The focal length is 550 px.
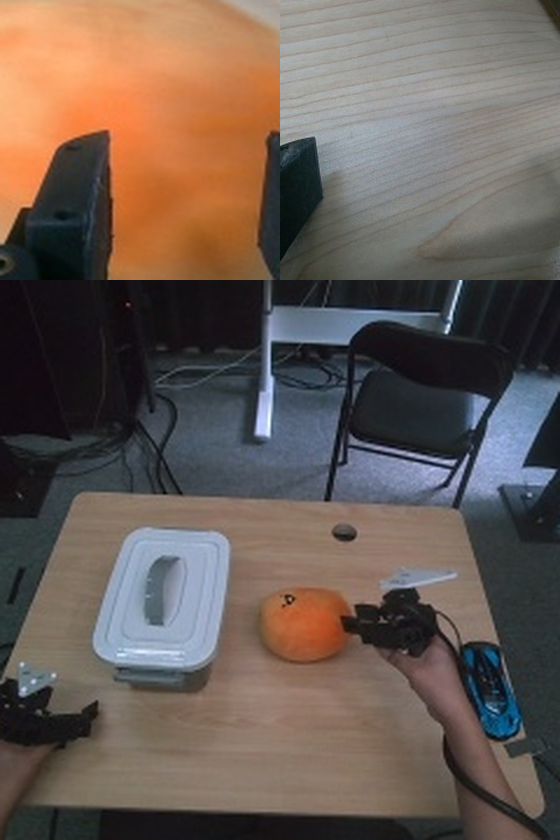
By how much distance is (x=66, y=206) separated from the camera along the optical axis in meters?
0.079

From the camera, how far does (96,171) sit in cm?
9.2

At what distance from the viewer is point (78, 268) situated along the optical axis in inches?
2.97

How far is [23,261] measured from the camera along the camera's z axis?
0.236 feet

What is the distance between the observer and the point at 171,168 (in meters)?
0.173

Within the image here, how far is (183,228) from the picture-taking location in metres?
0.175
